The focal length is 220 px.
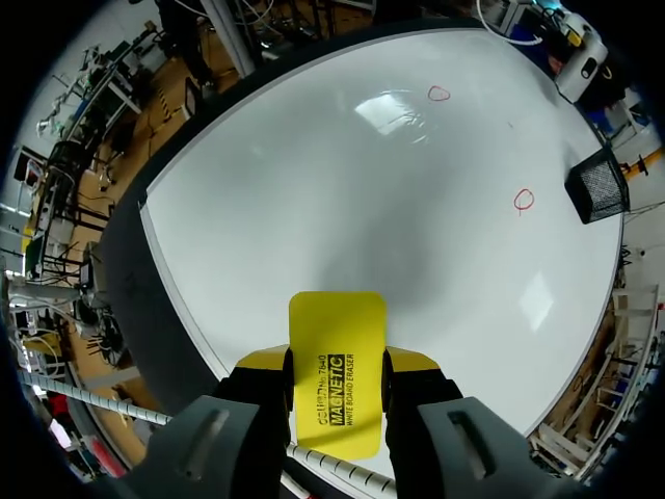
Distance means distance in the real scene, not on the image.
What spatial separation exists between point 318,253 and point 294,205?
0.155ft

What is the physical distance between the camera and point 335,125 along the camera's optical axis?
193mm

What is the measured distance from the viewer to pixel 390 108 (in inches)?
7.60

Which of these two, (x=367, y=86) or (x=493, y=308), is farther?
(x=367, y=86)

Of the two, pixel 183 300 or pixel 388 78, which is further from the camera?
pixel 388 78

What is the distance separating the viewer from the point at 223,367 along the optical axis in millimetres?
168

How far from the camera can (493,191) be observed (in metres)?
0.17

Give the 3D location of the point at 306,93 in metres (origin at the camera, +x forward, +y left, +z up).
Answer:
(0.203, 0.037, 0.188)

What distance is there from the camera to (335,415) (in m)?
0.08

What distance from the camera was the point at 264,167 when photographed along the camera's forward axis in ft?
0.63

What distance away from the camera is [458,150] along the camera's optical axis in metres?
0.18

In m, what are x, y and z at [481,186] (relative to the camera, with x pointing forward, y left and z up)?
(0.176, -0.142, 0.067)

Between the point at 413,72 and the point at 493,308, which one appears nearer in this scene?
the point at 493,308

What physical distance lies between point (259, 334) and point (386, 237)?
13.4 centimetres

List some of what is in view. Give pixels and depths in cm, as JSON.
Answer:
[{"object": "yellow eraser", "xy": [335, 352], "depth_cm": 9.4}]

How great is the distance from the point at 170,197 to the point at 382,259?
245 mm

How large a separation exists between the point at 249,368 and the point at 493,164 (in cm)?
26.8

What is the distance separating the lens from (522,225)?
0.17 metres
